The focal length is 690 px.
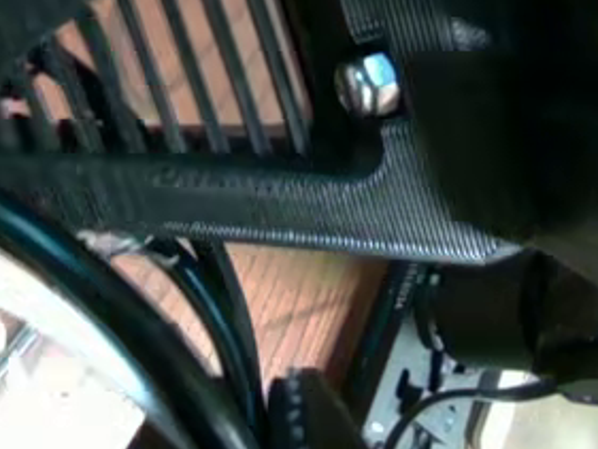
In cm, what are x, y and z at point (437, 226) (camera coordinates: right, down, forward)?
(1.5, 0.0, 7.9)

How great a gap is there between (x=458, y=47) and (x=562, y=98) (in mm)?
11

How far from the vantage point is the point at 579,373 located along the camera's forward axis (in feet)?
0.953

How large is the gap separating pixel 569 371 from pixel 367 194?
250mm

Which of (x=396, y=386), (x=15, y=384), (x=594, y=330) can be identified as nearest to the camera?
(x=15, y=384)

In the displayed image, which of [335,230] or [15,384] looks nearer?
[335,230]

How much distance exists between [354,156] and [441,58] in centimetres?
1.5

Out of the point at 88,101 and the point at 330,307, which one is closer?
the point at 88,101

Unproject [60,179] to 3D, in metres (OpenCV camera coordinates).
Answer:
(-0.029, -0.005, 0.082)

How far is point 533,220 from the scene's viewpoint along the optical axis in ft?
0.249

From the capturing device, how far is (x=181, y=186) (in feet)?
0.268

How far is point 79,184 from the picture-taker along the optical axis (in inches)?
3.24

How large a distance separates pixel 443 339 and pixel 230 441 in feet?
0.990

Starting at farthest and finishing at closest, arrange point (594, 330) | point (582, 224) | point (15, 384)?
1. point (594, 330)
2. point (15, 384)
3. point (582, 224)

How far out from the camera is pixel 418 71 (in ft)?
0.230

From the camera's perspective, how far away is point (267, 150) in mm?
84

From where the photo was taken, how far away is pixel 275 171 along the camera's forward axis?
8.1cm

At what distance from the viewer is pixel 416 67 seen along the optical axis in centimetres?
7.0

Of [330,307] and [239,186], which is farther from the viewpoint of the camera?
[330,307]

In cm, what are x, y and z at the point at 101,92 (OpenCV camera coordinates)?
(-2.5, -1.6, 8.3)

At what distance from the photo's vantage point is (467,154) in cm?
7.3
